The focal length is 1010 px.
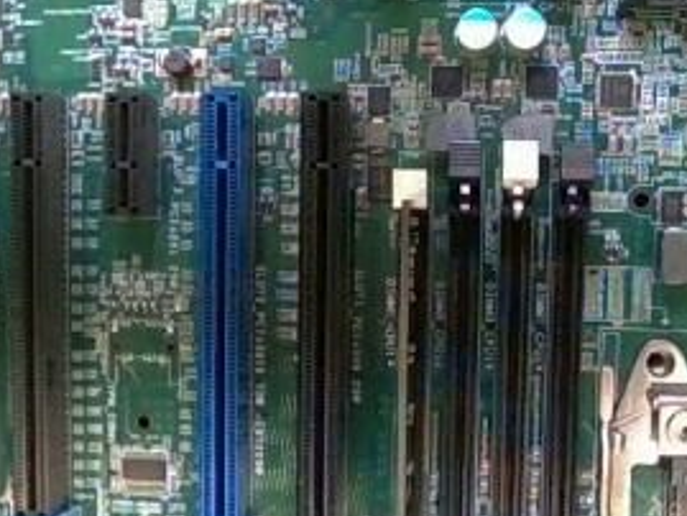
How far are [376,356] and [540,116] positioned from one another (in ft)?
0.19

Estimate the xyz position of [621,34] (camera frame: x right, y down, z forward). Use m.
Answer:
(0.055, -0.044, 0.201)

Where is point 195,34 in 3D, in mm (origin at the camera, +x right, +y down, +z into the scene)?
(-31, -47, 212)

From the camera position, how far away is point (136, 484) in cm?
21.8

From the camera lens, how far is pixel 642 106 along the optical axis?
0.660 feet

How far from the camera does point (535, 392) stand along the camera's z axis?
203 mm

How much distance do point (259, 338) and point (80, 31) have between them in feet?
0.25

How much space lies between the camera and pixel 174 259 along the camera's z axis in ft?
0.70

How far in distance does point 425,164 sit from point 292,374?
5.2cm

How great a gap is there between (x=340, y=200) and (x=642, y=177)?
6.0 cm

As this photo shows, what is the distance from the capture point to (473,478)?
0.21 meters

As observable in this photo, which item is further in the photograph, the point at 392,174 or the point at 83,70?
the point at 83,70

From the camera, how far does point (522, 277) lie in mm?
201

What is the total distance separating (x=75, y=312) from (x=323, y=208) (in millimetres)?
60

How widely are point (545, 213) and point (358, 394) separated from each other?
0.175 ft

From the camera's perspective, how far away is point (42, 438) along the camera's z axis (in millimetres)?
211

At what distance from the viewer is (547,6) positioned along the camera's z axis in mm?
203

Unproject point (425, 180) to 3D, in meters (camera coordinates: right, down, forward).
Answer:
(0.015, -0.014, 0.187)

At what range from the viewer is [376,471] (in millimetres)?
210

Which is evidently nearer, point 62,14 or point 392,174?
point 392,174

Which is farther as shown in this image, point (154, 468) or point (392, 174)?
point (154, 468)
